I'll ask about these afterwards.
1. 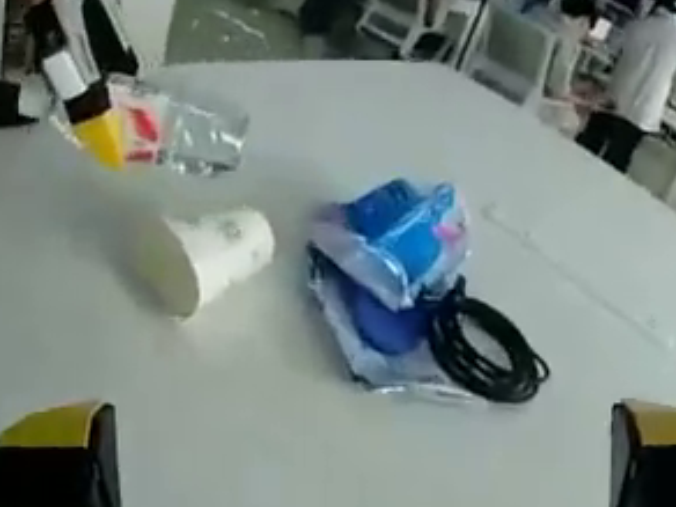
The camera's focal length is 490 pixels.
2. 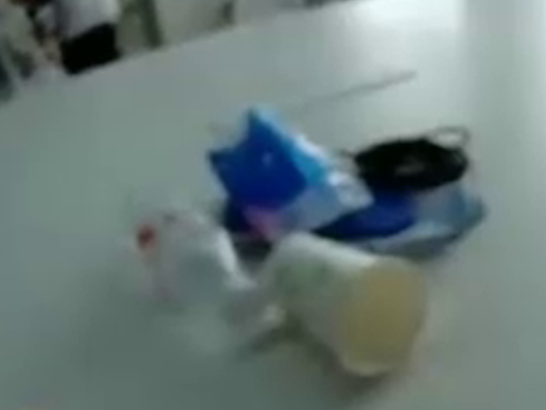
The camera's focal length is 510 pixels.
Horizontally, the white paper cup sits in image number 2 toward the right.
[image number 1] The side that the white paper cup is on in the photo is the left.
